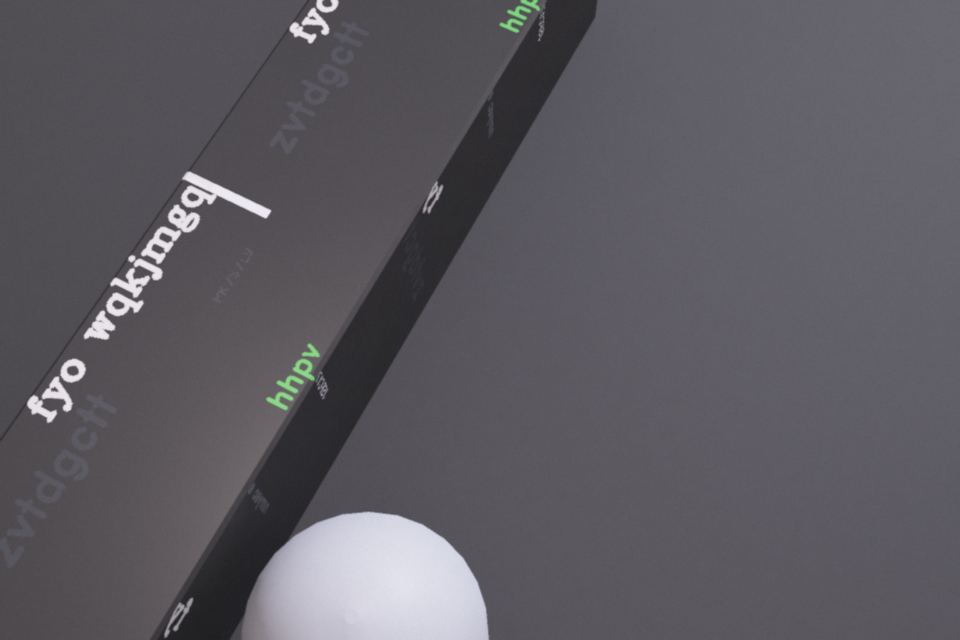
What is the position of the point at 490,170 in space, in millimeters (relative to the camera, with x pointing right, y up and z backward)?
(2, 32, -256)

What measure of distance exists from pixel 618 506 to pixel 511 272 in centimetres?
5.6

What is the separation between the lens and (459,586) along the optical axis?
0.201 m

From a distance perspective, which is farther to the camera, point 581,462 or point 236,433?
point 581,462

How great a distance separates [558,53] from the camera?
0.874 ft

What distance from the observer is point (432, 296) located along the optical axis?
0.847 ft

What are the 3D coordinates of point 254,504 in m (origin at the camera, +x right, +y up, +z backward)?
(-0.039, -0.032, -0.207)

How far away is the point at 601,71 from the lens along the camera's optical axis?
279mm

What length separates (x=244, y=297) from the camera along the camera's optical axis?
8.40 inches

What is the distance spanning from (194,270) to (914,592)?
0.490 ft

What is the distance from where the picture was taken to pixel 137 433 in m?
0.204

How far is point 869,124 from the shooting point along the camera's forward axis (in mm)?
273

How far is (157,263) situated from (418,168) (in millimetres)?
50

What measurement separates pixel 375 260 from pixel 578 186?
6.9 cm

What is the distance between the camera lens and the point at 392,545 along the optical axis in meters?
0.199

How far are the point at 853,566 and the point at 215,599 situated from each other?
0.399ft

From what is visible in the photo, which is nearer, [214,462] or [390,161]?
[214,462]

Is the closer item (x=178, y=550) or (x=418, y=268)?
(x=178, y=550)

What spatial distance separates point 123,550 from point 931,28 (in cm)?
21.4

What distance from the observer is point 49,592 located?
7.63 inches

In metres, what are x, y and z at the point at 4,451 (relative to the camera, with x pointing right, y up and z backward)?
(-0.080, -0.022, -0.203)
